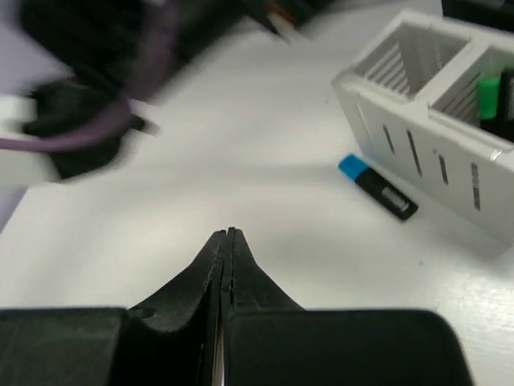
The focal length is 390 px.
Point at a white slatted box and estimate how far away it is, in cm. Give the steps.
Location: (405, 110)
Edge pixels: (410, 182), (502, 34)
Size in the image = √((502 - 410)² + (182 - 34)²) = 174 px
True size ≈ 15.5 cm
Distance from the camera = focal length · true size / size in the image = 390 · 15.5 / 174 = 34.7 cm
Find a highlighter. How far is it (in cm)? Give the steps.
Location: (357, 169)
Edge pixels: (343, 159), (412, 215)
Size in the image = √((412 - 343)² + (215 - 159)²) = 89 px
True size ≈ 10.2 cm
Distance from the camera = focal length · true size / size in the image = 390 · 10.2 / 89 = 44.7 cm
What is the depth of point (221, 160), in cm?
58.4
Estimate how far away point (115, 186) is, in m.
0.680
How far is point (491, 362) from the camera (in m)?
0.312
